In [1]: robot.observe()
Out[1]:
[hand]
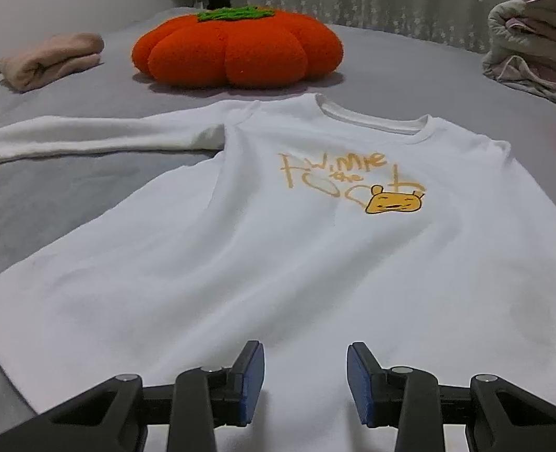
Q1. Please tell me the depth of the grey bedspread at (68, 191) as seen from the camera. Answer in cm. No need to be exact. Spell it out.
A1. thirty-three centimetres

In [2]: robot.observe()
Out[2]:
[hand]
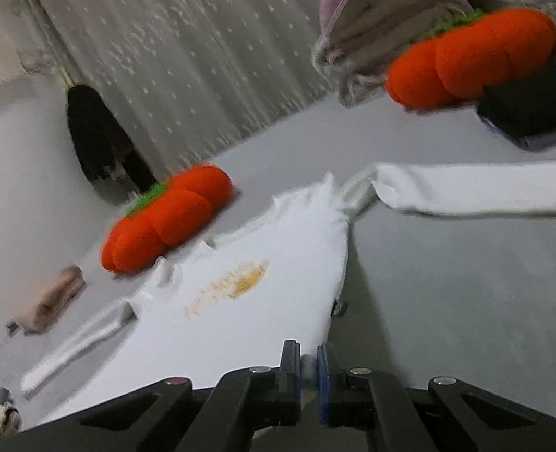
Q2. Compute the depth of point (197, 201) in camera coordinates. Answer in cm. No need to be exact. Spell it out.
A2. eighty-two centimetres

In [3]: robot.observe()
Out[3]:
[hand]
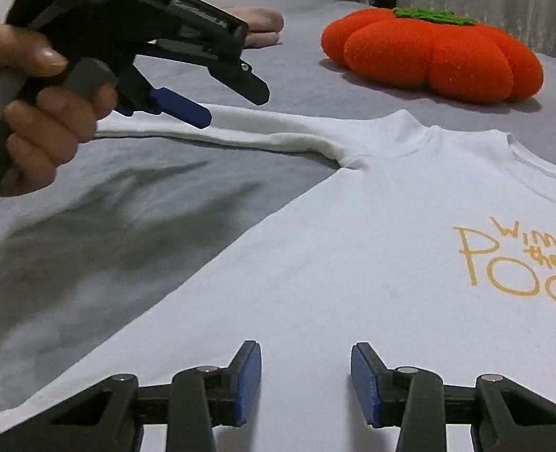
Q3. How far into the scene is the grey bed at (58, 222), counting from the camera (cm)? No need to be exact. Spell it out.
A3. twenty-eight centimetres

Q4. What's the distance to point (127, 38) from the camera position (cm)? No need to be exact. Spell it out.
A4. eighteen centimetres

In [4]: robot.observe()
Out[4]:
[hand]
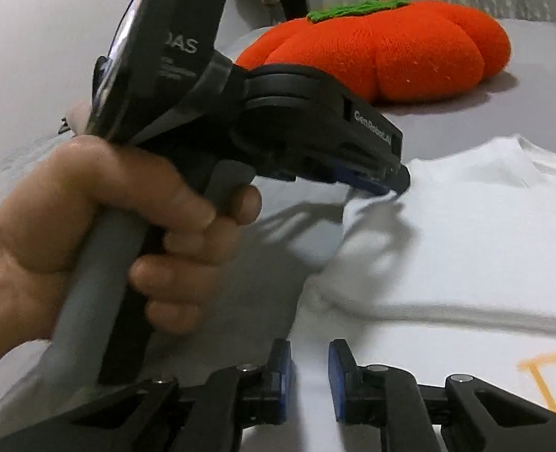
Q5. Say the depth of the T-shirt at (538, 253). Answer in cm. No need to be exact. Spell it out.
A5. seventeen centimetres

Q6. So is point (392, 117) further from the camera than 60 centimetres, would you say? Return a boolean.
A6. false

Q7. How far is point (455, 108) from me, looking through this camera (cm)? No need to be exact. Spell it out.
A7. thirty-seven centimetres

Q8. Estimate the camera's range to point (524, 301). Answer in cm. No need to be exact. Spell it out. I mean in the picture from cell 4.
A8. fifteen centimetres

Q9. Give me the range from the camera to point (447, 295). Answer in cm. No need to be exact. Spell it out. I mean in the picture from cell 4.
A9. sixteen centimetres

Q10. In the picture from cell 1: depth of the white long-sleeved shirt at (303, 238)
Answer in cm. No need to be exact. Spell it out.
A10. twenty-seven centimetres

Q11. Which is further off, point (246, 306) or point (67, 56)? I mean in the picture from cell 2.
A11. point (67, 56)

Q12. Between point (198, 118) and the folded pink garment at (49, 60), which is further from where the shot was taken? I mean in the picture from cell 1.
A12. the folded pink garment at (49, 60)

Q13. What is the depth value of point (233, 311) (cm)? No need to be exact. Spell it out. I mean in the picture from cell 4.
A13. twenty centimetres

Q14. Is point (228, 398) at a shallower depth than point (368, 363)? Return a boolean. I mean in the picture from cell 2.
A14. true

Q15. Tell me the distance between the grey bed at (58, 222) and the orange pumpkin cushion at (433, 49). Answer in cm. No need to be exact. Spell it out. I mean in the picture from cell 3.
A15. forty-nine centimetres

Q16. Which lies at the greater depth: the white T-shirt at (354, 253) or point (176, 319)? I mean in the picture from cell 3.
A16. the white T-shirt at (354, 253)

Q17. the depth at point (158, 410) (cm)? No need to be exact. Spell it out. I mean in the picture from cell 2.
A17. seven centimetres

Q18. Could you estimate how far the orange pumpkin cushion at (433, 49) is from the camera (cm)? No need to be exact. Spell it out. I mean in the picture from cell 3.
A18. forty-seven centimetres

